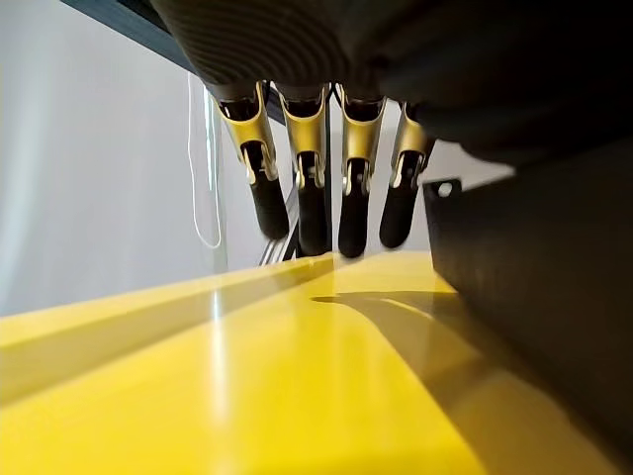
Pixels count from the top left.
I'd like the distance from the camera to point (297, 66).
3.2 inches
Estimate the distance from the camera to point (548, 387).
3.2 inches
How far is point (609, 171) from me, looking through this camera?
2.5 inches
Between point (297, 66) and point (548, 387), how far is it?
4.2 inches
camera to point (279, 435) distance pls
3.0 inches
How far does the camera sit from point (206, 80)?
3.6 inches
